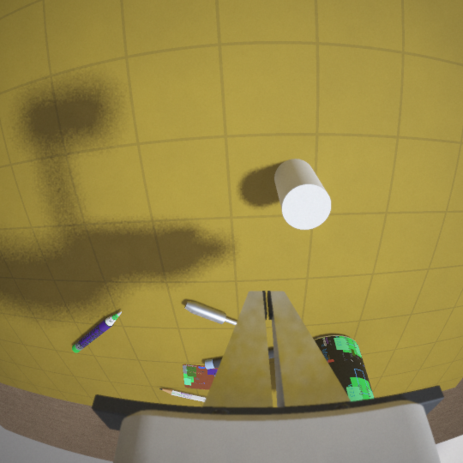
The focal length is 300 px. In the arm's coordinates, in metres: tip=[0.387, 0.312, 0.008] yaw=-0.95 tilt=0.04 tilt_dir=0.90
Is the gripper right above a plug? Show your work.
Plug: pixel (207, 312)
Going straight down, the gripper lands at: (258, 205)
Offset right in the image ≈ -0.039 m
Offset up in the image ≈ -0.099 m
Image right, in the arm's axes = (cos(yaw), sin(yaw)) = (cos(-0.95), sin(-0.95)) = (0.582, -0.813)
Image up, in the arm's axes = (-sin(yaw), cos(yaw)) = (0.813, 0.582)
Move = offset right * image right + offset up * image up = -0.039 * (0.582, -0.813) + (-0.099) * (0.813, 0.582) = (-0.103, -0.026) m
Target = tip + move = (0.387, 0.312) + (-0.103, -0.026) = (0.284, 0.286) m
Length of the move = sqrt((-0.103)^2 + (-0.026)^2) = 0.106 m
Lined up (within 0.02 m)? 0.106 >= 0.02, so no
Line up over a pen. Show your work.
Pen: pixel (95, 333)
Going straight down, the gripper lands at: (258, 205)
Offset right in the image ≈ -0.159 m
Offset up in the image ≈ -0.140 m
Image right, in the arm's axes = (cos(yaw), sin(yaw)) = (cos(-0.95), sin(-0.95)) = (0.582, -0.813)
Image up, in the arm's axes = (-sin(yaw), cos(yaw)) = (0.813, 0.582)
Move = offset right * image right + offset up * image up = -0.159 * (0.582, -0.813) + (-0.140) * (0.813, 0.582) = (-0.206, 0.048) m
Target = tip + move = (0.387, 0.312) + (-0.206, 0.048) = (0.181, 0.360) m
Length of the move = sqrt((-0.206)^2 + 0.048^2) = 0.212 m
Already lined up (within 0.02 m)? 0.212 >= 0.02, so no
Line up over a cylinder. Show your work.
Cylinder: pixel (301, 195)
Going straight down, the gripper lands at: (258, 205)
Offset right in the image ≈ 0.021 m
Offset up in the image ≈ 0.029 m
Image right, in the arm's axes = (cos(yaw), sin(yaw)) = (cos(-0.95), sin(-0.95)) = (0.582, -0.813)
Image up, in the arm's axes = (-sin(yaw), cos(yaw)) = (0.813, 0.582)
Move = offset right * image right + offset up * image up = 0.021 * (0.582, -0.813) + 0.029 * (0.813, 0.582) = (0.036, 0.000) m
Target = tip + move = (0.387, 0.312) + (0.036, 0.000) = (0.423, 0.312) m
Length of the move = sqrt(0.036^2 + 0.000^2) = 0.036 m
Already lined up (within 0.02 m)? 0.036 >= 0.02, so no
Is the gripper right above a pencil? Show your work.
Pencil: pixel (185, 394)
Going straight down, the gripper lands at: (258, 205)
Offset right in the image ≈ -0.078 m
Offset up in the image ≈ -0.259 m
Image right, in the arm's axes = (cos(yaw), sin(yaw)) = (cos(-0.95), sin(-0.95)) = (0.582, -0.813)
Image up, in the arm's axes = (-sin(yaw), cos(yaw)) = (0.813, 0.582)
Move = offset right * image right + offset up * image up = -0.078 * (0.582, -0.813) + (-0.259) * (0.813, 0.582) = (-0.256, -0.087) m
Target = tip + move = (0.387, 0.312) + (-0.256, -0.087) = (0.131, 0.225) m
Length of the move = sqrt((-0.256)^2 + (-0.087)^2) = 0.270 m
Lined up (within 0.02 m)? 0.270 >= 0.02, so no
